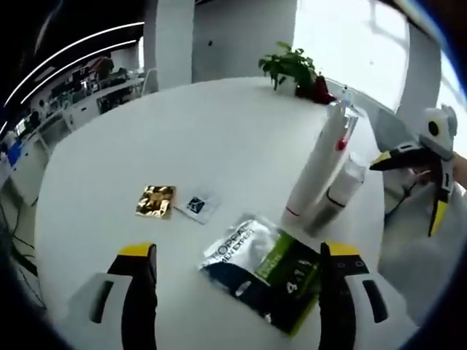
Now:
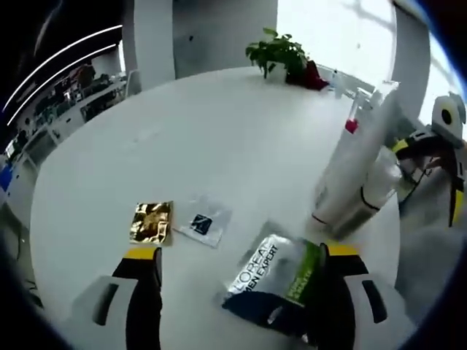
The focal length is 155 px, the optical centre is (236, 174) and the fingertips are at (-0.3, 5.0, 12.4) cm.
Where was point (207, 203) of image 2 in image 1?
[203, 189]
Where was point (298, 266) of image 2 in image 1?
[269, 249]
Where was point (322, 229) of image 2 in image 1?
[296, 220]
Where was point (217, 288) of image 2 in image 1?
[198, 255]
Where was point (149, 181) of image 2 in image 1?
[158, 169]
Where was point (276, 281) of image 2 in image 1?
[248, 258]
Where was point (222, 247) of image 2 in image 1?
[209, 224]
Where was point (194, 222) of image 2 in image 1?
[190, 203]
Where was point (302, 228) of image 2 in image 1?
[278, 218]
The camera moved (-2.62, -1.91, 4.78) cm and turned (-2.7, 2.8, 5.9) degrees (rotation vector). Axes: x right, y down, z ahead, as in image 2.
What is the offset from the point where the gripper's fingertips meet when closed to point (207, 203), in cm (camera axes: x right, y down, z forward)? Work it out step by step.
Same point in image 1: (203, 189)
Lens distortion: small
With the camera's turn undone = (203, 189) rotated by (2.7, -2.8, -5.9) degrees = (197, 186)
Disparity in y = 186 - 203 = -17 px
Pixels from centre = 186 - 174 = 12 px
Depth = (focal length * move down - pixels from centre * move ahead) / disparity = (155 * (-1.91) - 12 * 4.78) / (-17) = (-296.05 - 57.36) / (-17) = -353.41 / (-17) = 20.8 cm
Right of the camera = (x - centre x) * depth / focal length = (207 - 236) * 20.8 / 155 = -3.9 cm
Down from the camera = (y - centre y) * depth / focal length = (203 - 174) * 20.8 / 155 = 3.9 cm
Offset = (right, down, depth) - fingertips = (-3.9, 3.9, 20.8) - (-0.3, 5.0, 12.4) = (-3.6, -1.1, 8.4) cm
Is that point where the fingertips would close? no
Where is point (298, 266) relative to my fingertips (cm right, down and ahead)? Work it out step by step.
Same point in image 1: (269, 249)
Lens distortion: too large to triangulate
Depth ~ 14.4 cm
Right of the camera ~ 7.1 cm
Down from the camera ~ 10.5 cm
Offset = (right, down, depth) - fingertips = (7.1, 10.5, 14.4) - (-0.3, 5.0, 12.4) = (7.4, 5.5, 2.0) cm
Is that point where the fingertips would close? no
